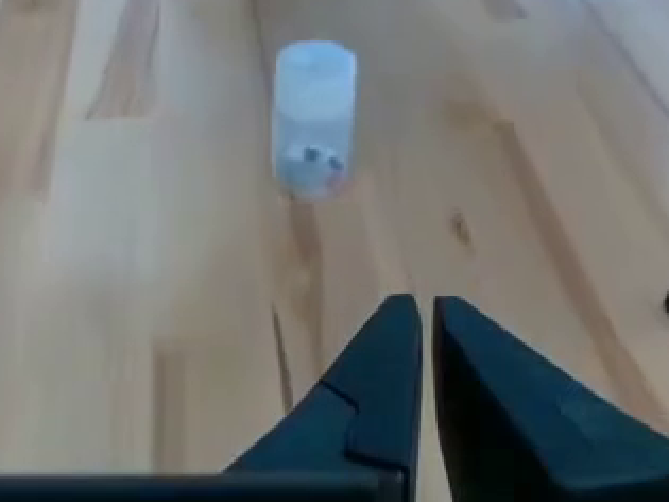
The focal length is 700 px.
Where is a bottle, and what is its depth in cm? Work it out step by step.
Location: (315, 67)
Endpoints: (309, 199), (317, 41)
Span in the image = √((317 − 309)² + (199 − 41)²) = 158 px
Actual span ≈ 6.8 cm
Depth = focal length × actual span ÷ span in the image = 700 × 6.8 ÷ 158 = 30.1 cm
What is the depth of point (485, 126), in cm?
35.0
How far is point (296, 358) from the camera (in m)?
0.250
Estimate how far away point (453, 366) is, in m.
0.086
